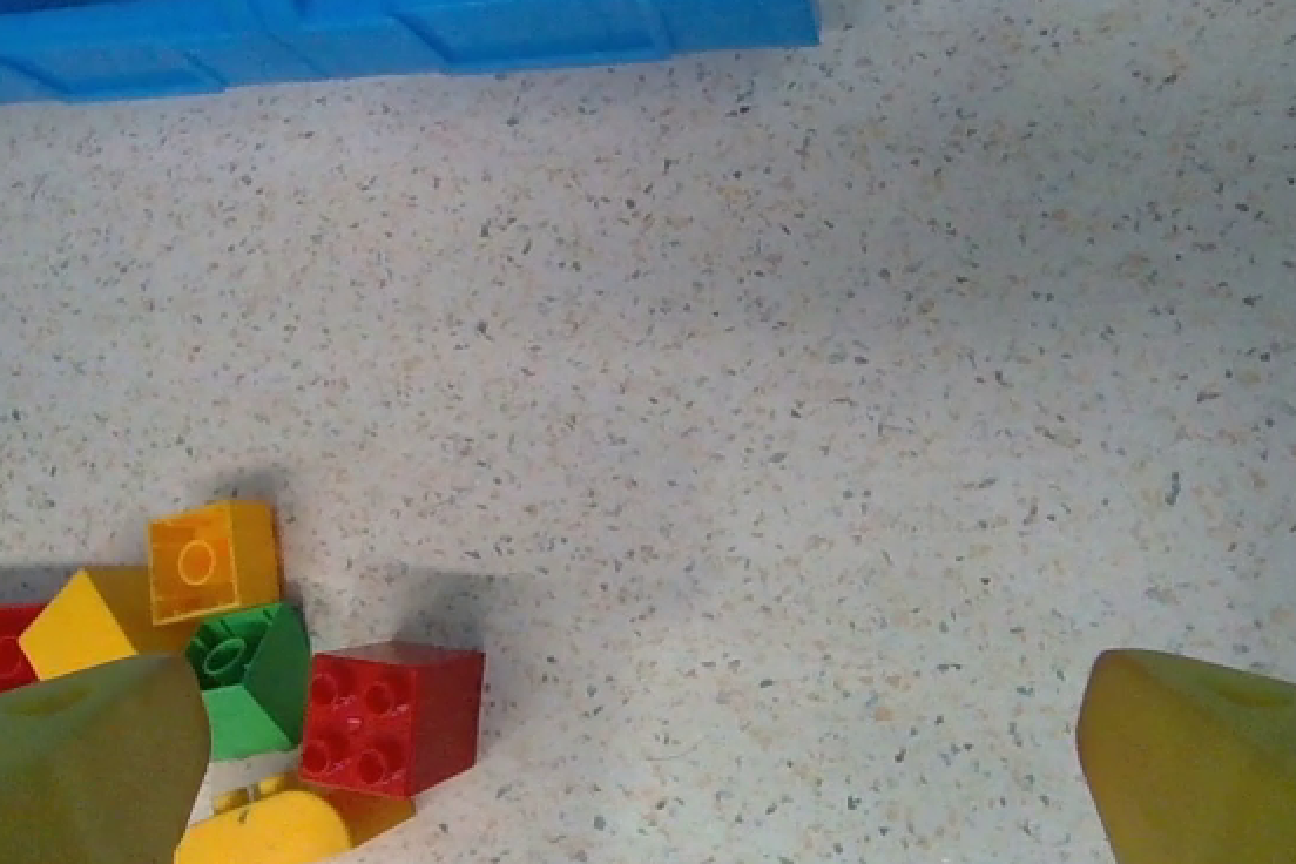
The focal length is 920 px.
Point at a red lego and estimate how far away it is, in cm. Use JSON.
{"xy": [395, 707], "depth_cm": 22.6}
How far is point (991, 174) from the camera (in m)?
0.25
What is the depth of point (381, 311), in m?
0.29
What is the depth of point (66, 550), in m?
0.32
